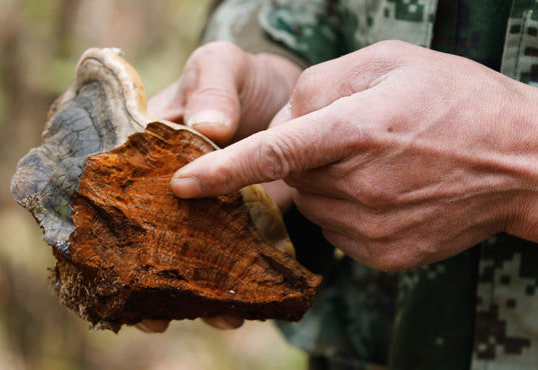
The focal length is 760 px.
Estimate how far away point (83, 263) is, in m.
0.321
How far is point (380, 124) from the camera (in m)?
0.314
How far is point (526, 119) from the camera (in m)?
0.320
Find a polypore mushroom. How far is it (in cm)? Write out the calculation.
Position in the image: (144, 216)
Opposite edges: (45, 126), (298, 318)
Apparent span = √((298 - 45)² + (318 - 126)²) = 318 px
True span ≈ 14.0 cm
Distance = focal length · true span / apparent span = 760 · 14.0 / 318 = 33.5 cm
